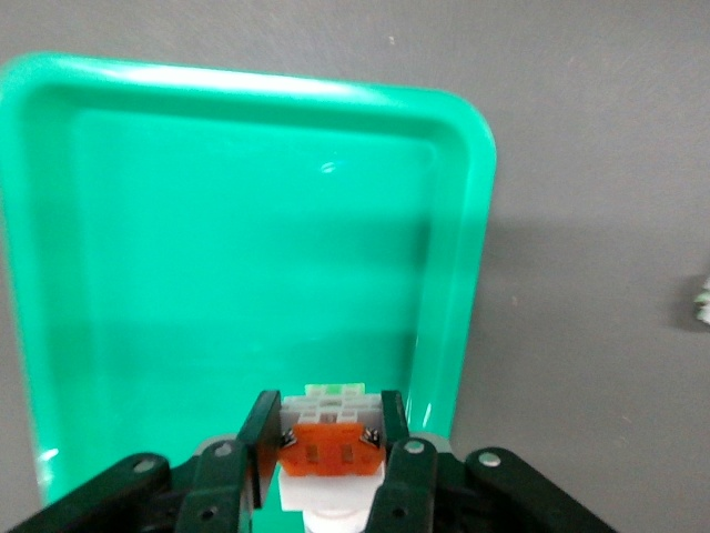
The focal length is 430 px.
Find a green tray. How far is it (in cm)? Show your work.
Location: (225, 235)
Endpoints: (11, 278), (476, 278)
Size in pixels = 476 - 11 = 465 px
True size ≈ 26.4 cm
Distance from the camera = focal length × true size / size in pixels = 430 × 26.4 / 465 = 24.4 cm
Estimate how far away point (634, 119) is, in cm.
25.3
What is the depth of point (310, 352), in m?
0.289
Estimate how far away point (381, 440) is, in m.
0.142
